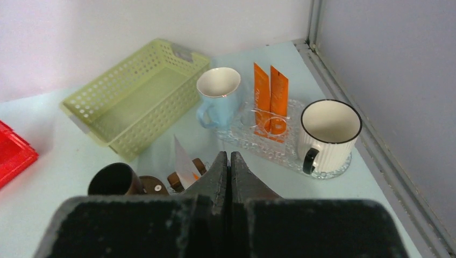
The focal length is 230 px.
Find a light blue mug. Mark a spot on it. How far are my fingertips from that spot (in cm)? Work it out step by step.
Where the fingertips would meet: pixel (228, 156), depth ≈ 14.9 cm
Light blue mug: pixel (219, 81), depth ≈ 45.3 cm
Forward = object depth − fingertip depth = 45.3 − 14.9 = 30.4 cm
Right of the fingertips ≈ -2.0 cm
Down from the fingertips ≈ -11.1 cm
Straight-line distance = √(forward² + right² + down²) = √(30.4² + (-2.0)² + (-11.1)²) = 32.4 cm
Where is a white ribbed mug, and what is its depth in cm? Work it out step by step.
Pixel: (331, 123)
Edge pixels: (325, 171), (333, 100)
Size in pixels = √((333 − 325)² + (171 − 100)²) = 71 px
Real size ≈ 11.8 cm
Depth = focal length × real size ÷ size in pixels = 230 × 11.8 ÷ 71 = 38.2 cm
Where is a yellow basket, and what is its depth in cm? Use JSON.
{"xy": [124, 108], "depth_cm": 58.2}
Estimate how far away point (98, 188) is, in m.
0.335
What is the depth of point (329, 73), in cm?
60.0
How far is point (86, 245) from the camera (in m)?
0.031
